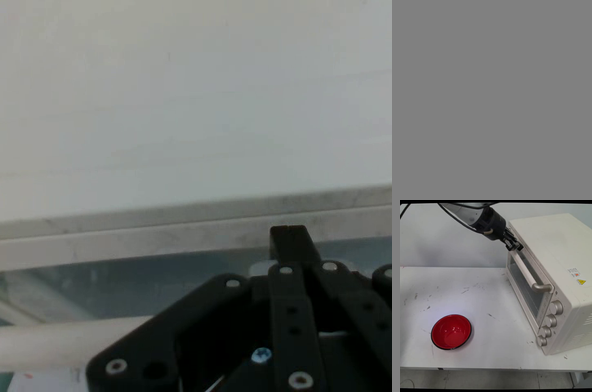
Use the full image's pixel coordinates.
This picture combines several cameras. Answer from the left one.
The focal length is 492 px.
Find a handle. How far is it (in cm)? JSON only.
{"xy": [36, 347], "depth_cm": 19.6}
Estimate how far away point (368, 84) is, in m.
0.21
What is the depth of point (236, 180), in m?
0.20
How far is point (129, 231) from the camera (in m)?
0.21
